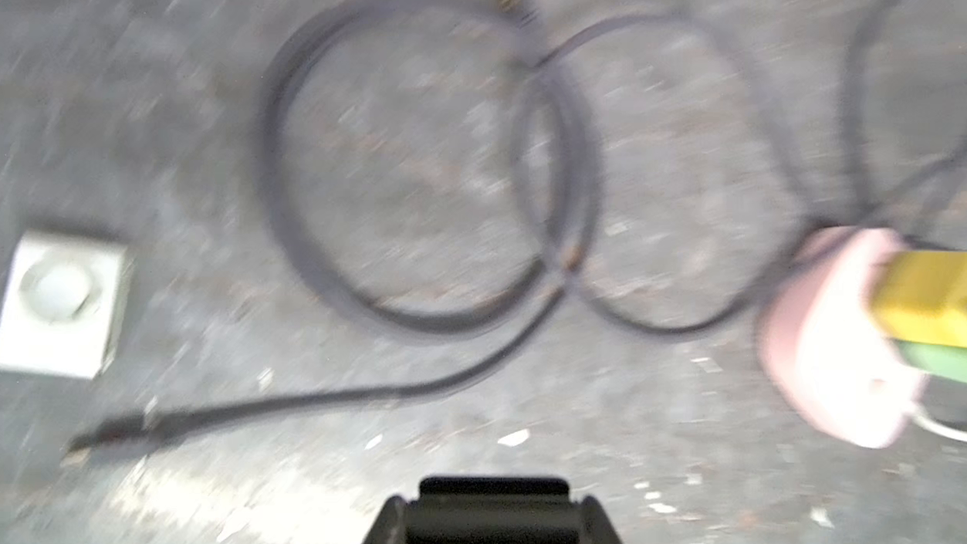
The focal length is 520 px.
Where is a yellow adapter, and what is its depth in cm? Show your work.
Location: (932, 284)
Edges: (940, 344), (949, 251)
Apparent span = √((949 − 940)² + (344 − 251)²) = 93 px
Real span ≈ 4.4 cm
Depth = focal length × real span ÷ apparent span = 520 × 4.4 ÷ 93 = 24.6 cm
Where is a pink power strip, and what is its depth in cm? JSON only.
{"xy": [830, 358], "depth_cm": 27.6}
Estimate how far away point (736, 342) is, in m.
0.290
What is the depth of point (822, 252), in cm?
29.5
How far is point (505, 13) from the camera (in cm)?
23.4
